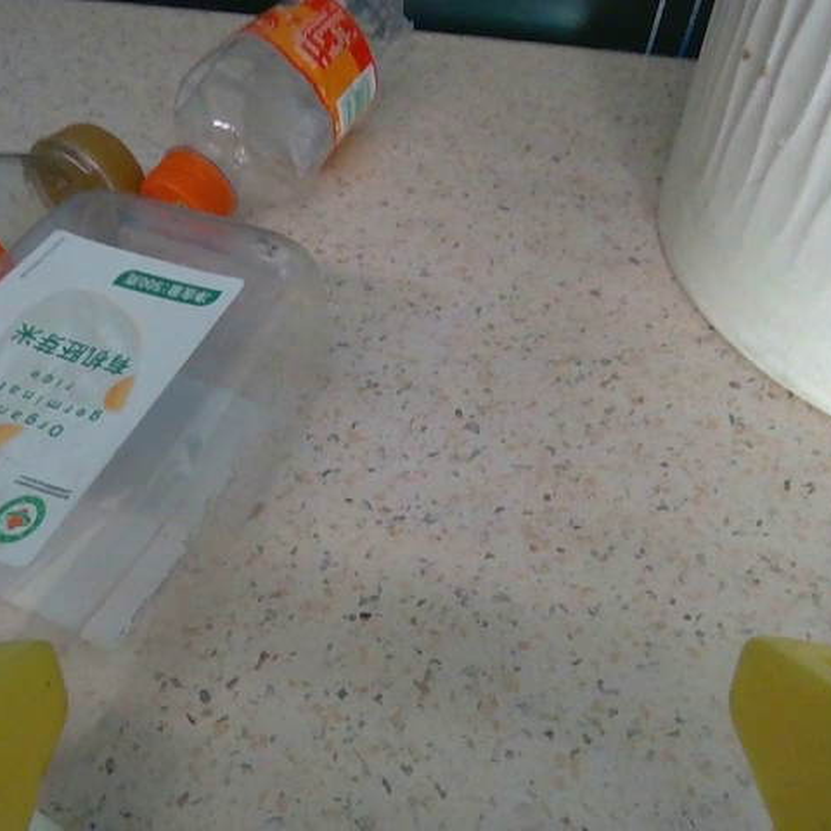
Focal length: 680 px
Do the fingers need to come up or go down in the wrist cam's view to aim at the bin at pixel (818, 191)?

Go up to aim at the bin at pixel (818, 191).

Is the white-labelled bottle at pixel (89, 416) at a distance of less than 140 millimeters from the tips of the gripper fingers?

Yep

Does the end effector need a leftward or rightward shift to align with the bin at pixel (818, 191)?

The answer is right.

